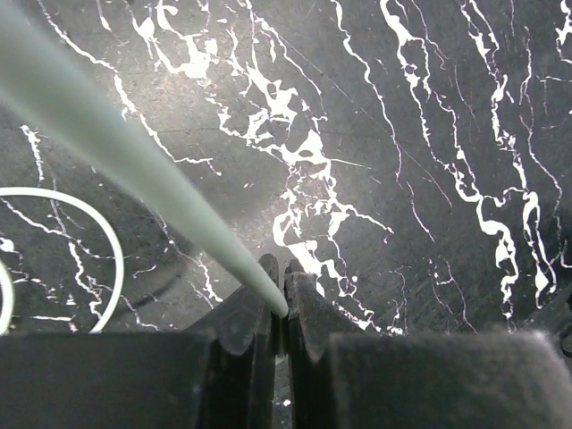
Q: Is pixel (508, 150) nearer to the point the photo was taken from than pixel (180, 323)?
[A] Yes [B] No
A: B
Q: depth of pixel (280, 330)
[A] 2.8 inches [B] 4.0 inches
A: B
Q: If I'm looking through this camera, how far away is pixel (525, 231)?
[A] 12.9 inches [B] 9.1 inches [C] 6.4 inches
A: A
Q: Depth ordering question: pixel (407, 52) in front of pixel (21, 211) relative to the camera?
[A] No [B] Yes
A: A
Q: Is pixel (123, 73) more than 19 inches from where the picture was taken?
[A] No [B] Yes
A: A
